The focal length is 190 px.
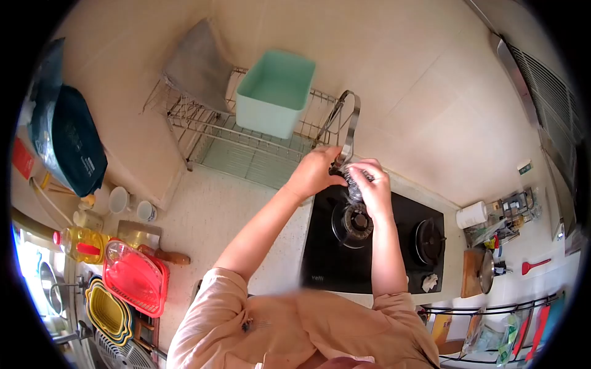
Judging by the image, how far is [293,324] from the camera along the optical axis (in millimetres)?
245

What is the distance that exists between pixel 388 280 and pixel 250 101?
432 millimetres

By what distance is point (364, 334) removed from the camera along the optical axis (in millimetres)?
208

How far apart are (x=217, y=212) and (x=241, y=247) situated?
0.301 meters

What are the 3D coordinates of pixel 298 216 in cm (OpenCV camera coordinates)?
(-0.4, 9.6, 63.4)

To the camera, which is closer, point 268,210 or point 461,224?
point 268,210

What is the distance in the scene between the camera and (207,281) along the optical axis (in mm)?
263

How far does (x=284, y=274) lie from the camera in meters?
0.544

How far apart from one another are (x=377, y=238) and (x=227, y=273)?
284mm

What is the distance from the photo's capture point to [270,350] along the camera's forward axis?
0.556 ft

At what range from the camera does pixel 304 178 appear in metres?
0.329

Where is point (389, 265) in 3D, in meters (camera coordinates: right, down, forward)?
(0.177, 0.151, 0.319)

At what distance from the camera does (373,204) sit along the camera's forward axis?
319 millimetres

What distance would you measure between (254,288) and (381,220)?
0.425 meters

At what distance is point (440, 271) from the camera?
2.413 feet

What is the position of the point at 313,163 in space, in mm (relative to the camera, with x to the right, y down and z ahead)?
(25, -43, 328)

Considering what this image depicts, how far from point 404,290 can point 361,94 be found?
64.6cm

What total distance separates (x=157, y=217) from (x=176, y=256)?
0.479 ft

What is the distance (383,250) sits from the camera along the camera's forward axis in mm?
324
